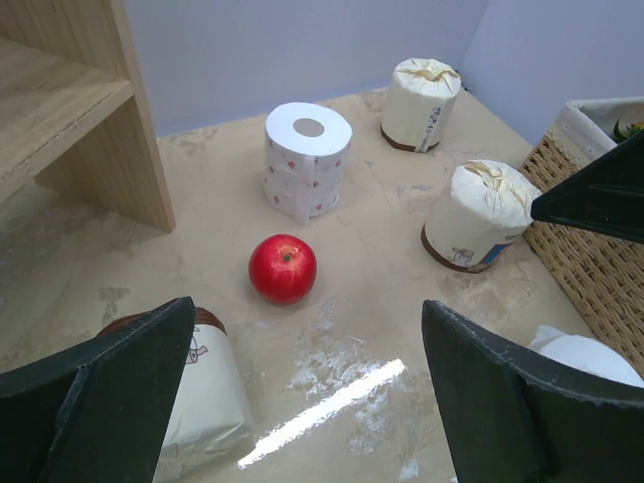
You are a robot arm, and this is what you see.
Question: If columns are counted from the image's left edge, is the red apple's column number minus the cream-wrapped paper towel roll at (426, 86)'s positive or negative?
(1) positive
(2) negative
Answer: 2

Question: If arms enter from the left and right edges of the photo and the nearer arm always does the grasp, should the right arm take the cream-wrapped paper towel roll at (426, 86)?
(1) yes
(2) no
Answer: 1

